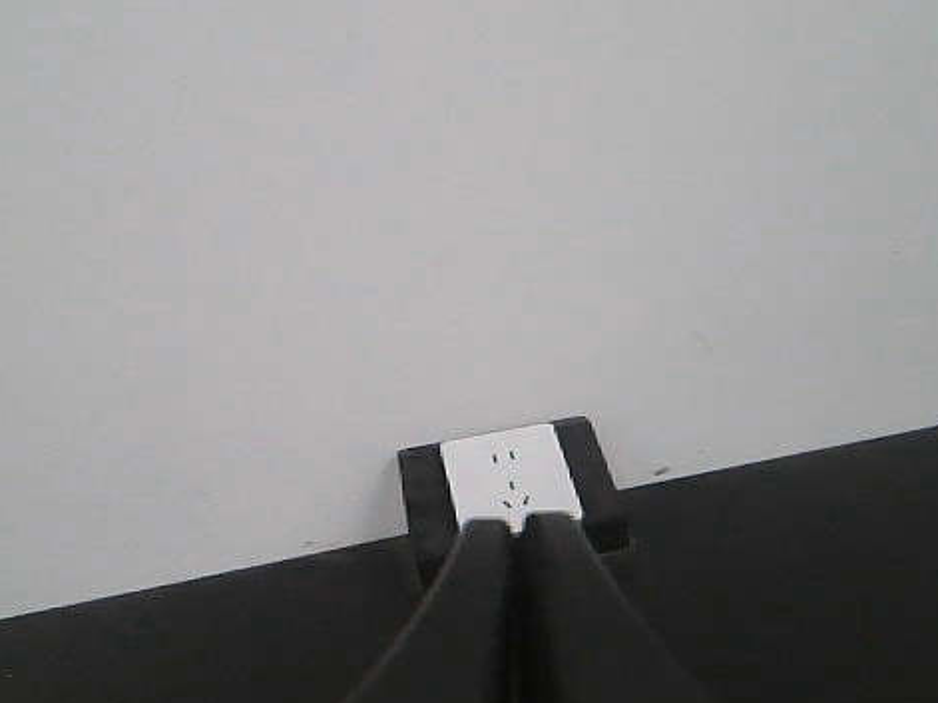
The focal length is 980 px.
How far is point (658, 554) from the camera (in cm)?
67.1
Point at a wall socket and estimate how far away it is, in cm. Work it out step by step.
Pixel: (508, 476)
Edges: (450, 492), (567, 469)
Size in the image = sqrt((567 - 450)^2 + (492 - 469)^2) = 119 px
Actual size ≈ 8.5 cm
Depth = focal length * actual size / size in the image = 980 * 8.5 / 119 = 70.0 cm
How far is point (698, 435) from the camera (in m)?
0.779
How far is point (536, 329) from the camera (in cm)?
72.7
